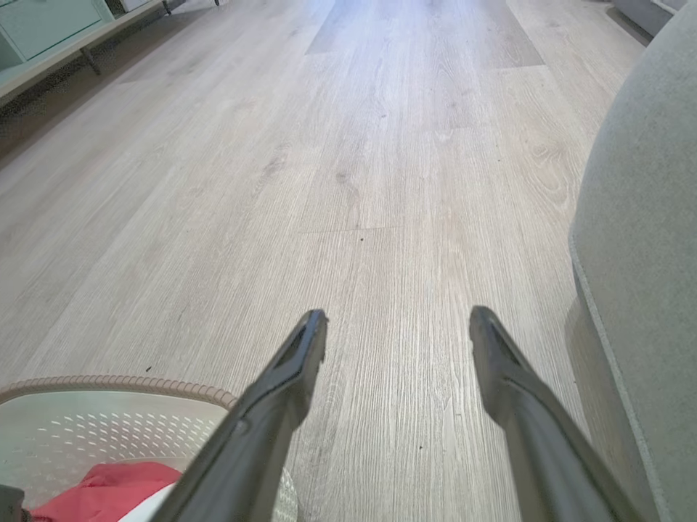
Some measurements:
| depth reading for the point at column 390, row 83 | 101 centimetres |
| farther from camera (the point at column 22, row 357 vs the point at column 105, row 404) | the point at column 22, row 357 |
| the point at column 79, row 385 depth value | 32 centimetres |
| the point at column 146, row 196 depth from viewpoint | 85 centimetres |
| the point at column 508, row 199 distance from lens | 59 centimetres |
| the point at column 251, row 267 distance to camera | 62 centimetres |
